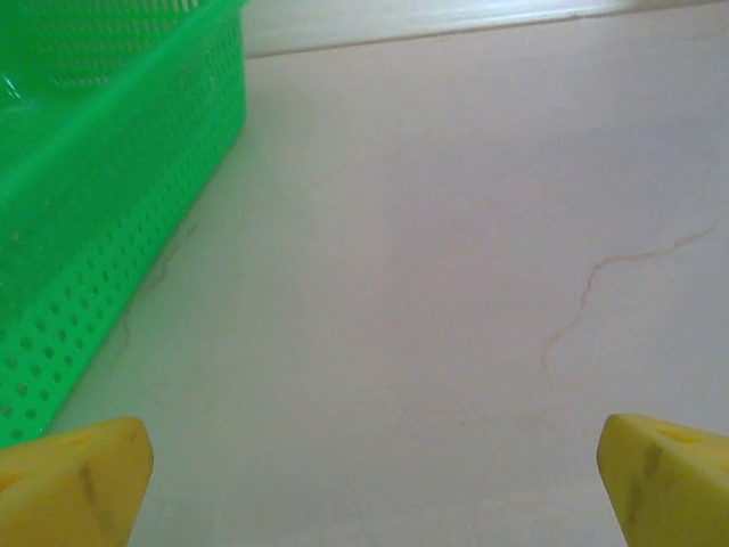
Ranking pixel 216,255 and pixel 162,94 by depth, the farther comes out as pixel 216,255.
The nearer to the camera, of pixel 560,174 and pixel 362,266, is pixel 362,266.
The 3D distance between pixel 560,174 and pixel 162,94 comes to 211 mm.
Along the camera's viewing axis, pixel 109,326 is 196 mm out.
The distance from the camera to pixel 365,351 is 187 mm.
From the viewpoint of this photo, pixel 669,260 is 209 mm away.
